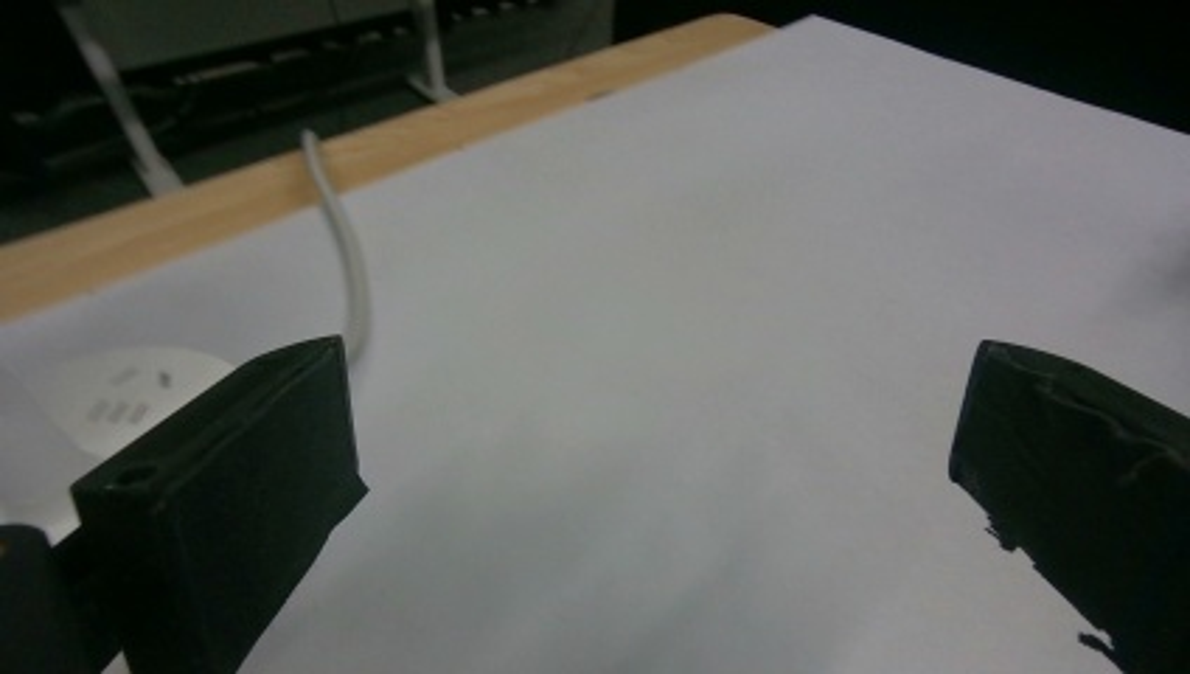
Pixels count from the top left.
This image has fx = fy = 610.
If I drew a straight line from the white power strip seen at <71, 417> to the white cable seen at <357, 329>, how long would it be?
9.8 centimeters
